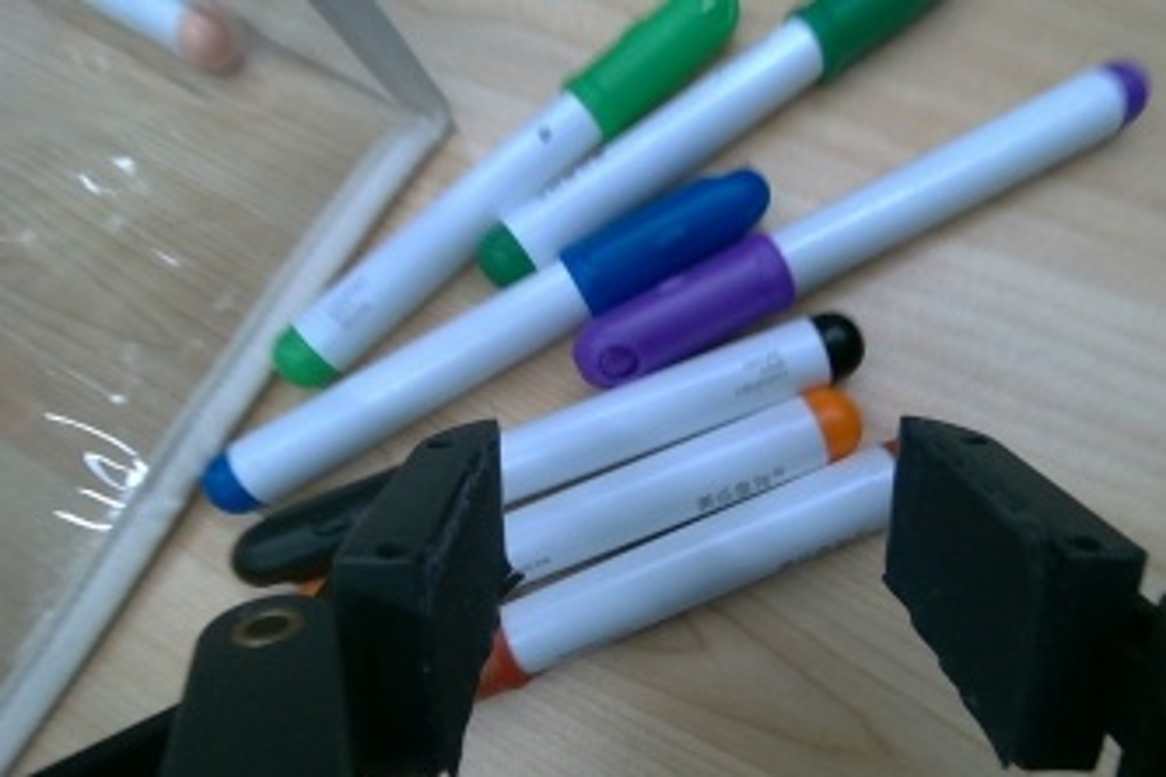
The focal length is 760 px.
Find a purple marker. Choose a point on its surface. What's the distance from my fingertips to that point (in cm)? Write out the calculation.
Where the fingertips would meet: pixel (692, 464), depth ≈ 11.2 cm
Purple marker: pixel (754, 278), depth ≈ 15.6 cm
Forward = object depth - fingertip depth = 15.6 - 11.2 = 4.4 cm
Right of the fingertips ≈ 1.6 cm
Down from the fingertips ≈ -3.6 cm
Total distance = sqrt(forward^2 + right^2 + down^2) = sqrt(4.4^2 + 1.6^2 + (-3.6)^2) = 5.9 cm
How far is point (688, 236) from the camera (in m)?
0.161
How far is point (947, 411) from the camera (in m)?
0.160
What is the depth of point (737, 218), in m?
0.163
